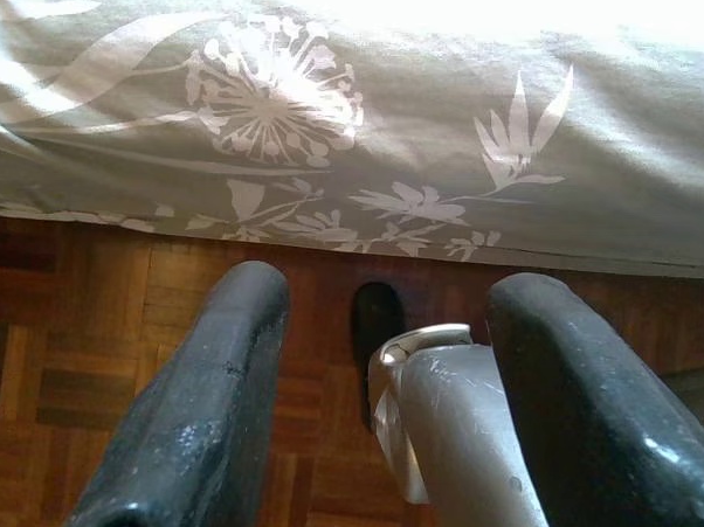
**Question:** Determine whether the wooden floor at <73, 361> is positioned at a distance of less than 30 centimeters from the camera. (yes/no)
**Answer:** no

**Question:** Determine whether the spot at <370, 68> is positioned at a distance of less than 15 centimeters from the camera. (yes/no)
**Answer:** no

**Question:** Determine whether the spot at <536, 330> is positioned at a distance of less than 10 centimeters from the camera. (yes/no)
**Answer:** yes

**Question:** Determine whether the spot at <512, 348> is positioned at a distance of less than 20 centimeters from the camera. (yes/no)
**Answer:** yes

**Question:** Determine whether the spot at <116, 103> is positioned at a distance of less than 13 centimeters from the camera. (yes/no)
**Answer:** no

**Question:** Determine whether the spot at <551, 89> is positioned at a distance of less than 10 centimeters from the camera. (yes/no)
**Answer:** no

